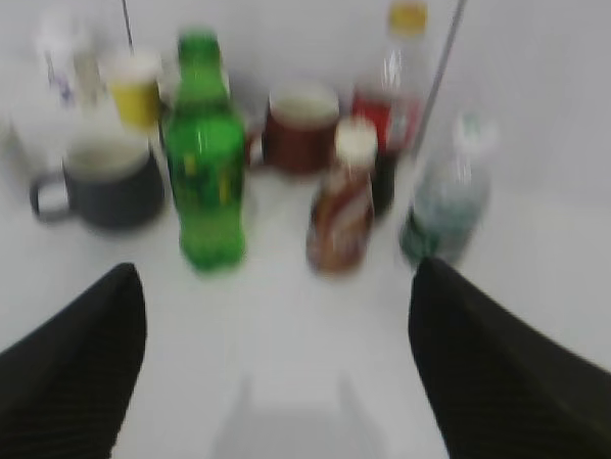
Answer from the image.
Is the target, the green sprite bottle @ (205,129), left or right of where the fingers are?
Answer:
Easy: left.
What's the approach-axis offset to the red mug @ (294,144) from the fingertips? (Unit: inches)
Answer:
Estimated 11.5 inches.
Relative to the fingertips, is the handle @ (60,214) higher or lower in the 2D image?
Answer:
The handle @ (60,214) is higher in the 2D image.
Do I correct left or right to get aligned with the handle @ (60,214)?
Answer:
Confirmed: left.
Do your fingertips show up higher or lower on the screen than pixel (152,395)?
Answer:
The fingertips are higher in the picture.
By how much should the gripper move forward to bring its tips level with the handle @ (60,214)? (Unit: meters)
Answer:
0.247 meters from the fingertips.
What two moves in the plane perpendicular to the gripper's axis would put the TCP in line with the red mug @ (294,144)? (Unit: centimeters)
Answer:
Move the gripper 1.6 centimeters right and 5.9 centimeters down.
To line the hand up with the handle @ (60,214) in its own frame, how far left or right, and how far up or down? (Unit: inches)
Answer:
Aligning the claw with the handle @ (60,214) in the tool frame takes 6.4 inches left and 3.9 inches down.
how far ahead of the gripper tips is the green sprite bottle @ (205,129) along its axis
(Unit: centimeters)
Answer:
15.9 centimeters more.
